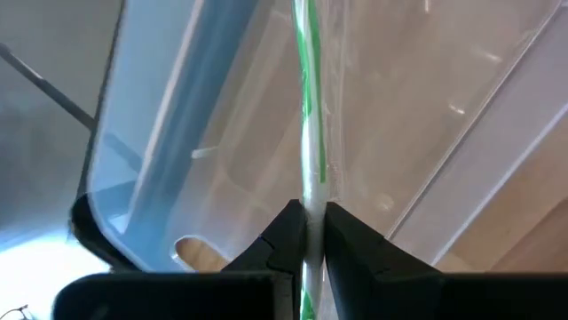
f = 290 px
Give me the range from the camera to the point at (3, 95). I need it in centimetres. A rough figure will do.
It's roughly 187cm from the lens.
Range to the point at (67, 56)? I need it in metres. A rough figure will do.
About 1.56m from the camera.
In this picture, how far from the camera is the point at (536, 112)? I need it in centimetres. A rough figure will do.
Approximately 13cm.
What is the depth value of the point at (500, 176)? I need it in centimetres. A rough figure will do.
14cm from the camera.
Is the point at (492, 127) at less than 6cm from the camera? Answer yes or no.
no
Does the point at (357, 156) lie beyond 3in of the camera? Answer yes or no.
yes
